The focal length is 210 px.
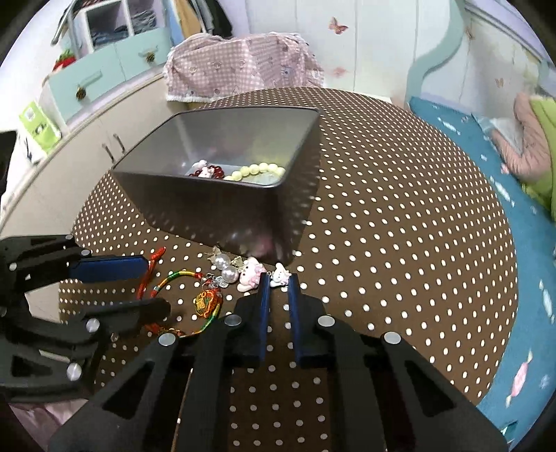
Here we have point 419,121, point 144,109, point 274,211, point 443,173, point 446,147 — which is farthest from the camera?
point 144,109

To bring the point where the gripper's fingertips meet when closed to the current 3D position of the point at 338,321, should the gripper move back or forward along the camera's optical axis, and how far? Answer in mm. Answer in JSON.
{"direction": "back", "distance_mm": 50}

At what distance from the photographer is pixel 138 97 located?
706 mm

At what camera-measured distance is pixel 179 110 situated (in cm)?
96.3

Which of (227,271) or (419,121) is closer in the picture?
(227,271)

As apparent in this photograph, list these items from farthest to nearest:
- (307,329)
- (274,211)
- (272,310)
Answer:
(272,310) > (274,211) > (307,329)

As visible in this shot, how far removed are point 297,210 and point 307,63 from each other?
128.2 centimetres

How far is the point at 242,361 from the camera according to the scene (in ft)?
0.21

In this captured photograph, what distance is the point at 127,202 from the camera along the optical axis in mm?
210

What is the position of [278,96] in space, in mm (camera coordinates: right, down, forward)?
(2, -248, 357)

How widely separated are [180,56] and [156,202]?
3.630ft

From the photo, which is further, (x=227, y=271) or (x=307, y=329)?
(x=227, y=271)

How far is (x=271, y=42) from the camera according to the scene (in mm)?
783

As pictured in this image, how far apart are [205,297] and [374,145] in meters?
0.23

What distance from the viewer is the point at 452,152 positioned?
0.681 ft

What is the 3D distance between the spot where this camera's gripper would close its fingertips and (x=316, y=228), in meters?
0.05

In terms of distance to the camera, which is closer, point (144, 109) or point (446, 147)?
point (446, 147)

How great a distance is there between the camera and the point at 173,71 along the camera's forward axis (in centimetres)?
78.4

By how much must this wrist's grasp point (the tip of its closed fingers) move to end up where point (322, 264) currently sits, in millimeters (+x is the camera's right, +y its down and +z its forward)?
(29, -11, 10)

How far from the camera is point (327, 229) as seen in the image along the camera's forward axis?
0.16 meters

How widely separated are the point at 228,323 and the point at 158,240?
5.02 inches

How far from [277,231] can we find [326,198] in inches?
3.22

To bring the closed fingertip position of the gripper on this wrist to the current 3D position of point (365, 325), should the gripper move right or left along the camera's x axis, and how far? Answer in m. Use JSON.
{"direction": "right", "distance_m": 0.051}

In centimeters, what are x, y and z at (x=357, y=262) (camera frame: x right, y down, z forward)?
(5.3, 2.4, 13.7)

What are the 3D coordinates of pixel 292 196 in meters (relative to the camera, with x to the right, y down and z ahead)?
(0.008, -0.016, 0.113)

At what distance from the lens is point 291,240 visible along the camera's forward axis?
0.13 metres

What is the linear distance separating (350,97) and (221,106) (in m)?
0.25
